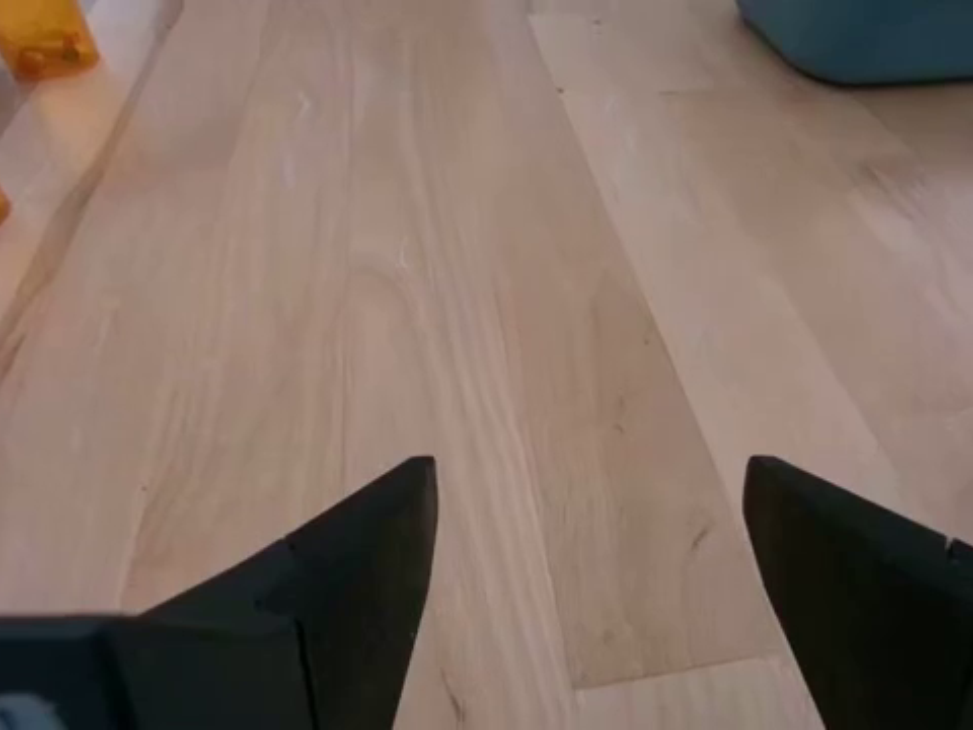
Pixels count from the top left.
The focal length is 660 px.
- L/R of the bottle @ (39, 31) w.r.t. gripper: left
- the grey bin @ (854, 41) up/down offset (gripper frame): 9 cm up
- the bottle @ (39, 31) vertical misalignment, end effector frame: 9 cm up
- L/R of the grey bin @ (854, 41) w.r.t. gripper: right
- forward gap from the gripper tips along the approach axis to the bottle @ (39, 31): 23 cm
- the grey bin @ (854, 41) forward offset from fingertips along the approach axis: 23 cm
